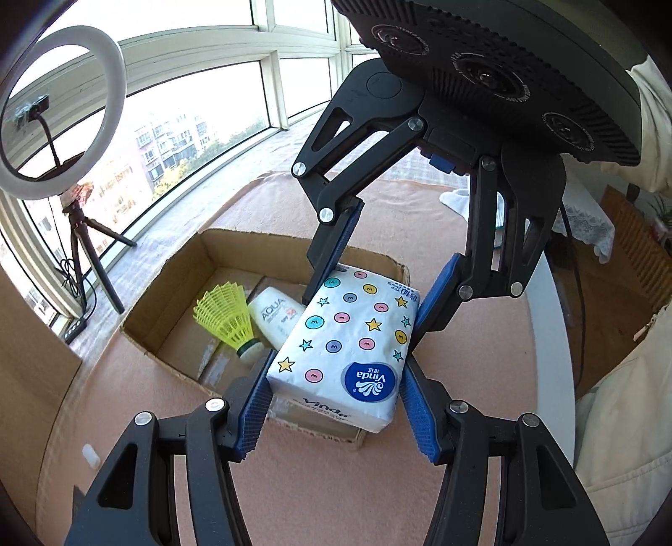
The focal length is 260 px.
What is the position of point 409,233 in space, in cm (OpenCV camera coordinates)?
(11.4, -8.1, 38.8)

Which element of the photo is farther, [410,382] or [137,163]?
[137,163]

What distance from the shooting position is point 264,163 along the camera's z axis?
2.161ft

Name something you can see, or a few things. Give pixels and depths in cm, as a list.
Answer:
- tissue pack (349, 345): 10.7 cm
- white bottle (275, 317): 23.4 cm
- open cardboard box (168, 294): 28.2 cm
- pink table (441, 241): 37.1 cm
- yellow shuttlecock (227, 315): 24.6 cm

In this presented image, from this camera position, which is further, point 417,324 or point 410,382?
point 417,324

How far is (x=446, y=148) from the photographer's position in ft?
0.28

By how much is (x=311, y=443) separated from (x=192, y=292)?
25.2 cm

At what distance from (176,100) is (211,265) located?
571mm

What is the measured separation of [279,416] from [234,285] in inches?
5.65

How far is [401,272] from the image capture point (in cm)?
25.3

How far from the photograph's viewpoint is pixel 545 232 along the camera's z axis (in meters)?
0.09

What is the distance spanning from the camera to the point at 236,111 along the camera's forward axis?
2.336 feet

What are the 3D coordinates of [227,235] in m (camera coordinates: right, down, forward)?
(-0.143, -0.066, 0.316)

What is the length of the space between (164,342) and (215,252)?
146mm

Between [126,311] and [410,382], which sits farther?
[126,311]

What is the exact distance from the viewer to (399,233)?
390mm

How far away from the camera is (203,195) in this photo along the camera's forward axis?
0.57 meters

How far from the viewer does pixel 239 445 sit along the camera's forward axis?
2.43 inches
